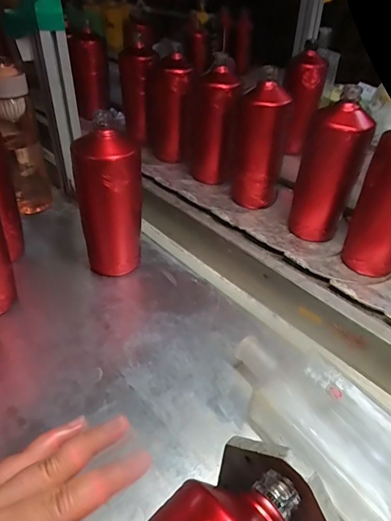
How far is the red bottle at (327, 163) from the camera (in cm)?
56.8
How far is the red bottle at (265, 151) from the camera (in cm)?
65.8
